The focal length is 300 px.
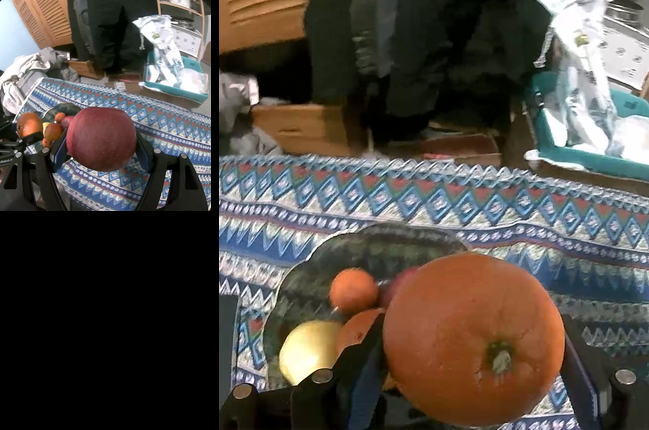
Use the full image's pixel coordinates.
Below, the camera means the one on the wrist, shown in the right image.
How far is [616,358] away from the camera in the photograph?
25.2 cm

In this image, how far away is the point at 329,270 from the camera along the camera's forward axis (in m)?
0.307

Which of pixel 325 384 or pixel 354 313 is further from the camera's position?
pixel 354 313

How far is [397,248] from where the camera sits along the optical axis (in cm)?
33.2

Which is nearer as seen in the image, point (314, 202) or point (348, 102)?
point (314, 202)

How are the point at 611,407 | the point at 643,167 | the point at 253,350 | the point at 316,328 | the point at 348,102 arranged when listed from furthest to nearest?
the point at 348,102 > the point at 643,167 > the point at 253,350 > the point at 316,328 > the point at 611,407

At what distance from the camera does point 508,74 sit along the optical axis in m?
0.530

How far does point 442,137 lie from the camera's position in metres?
0.797

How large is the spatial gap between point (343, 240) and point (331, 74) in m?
0.385

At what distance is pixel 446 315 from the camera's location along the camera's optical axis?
7.9cm

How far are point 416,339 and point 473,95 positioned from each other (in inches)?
24.21

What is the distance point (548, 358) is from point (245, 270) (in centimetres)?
35.6

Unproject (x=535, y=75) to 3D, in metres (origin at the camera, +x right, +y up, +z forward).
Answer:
(0.209, 0.310, 0.562)

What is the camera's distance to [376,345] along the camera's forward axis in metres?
0.089

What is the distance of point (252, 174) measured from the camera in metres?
0.371

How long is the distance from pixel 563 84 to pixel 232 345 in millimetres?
660

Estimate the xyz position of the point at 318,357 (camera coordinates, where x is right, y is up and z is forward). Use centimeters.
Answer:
(-10.0, -11.4, 21.0)

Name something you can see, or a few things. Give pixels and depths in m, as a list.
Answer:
- bowl [317,268]: 0.294 m
- teal bin [607,159]: 0.464 m
- table [617,262]: 0.324 m
- orange [474,339]: 0.074 m
- tablecloth [568,229]: 0.337 m
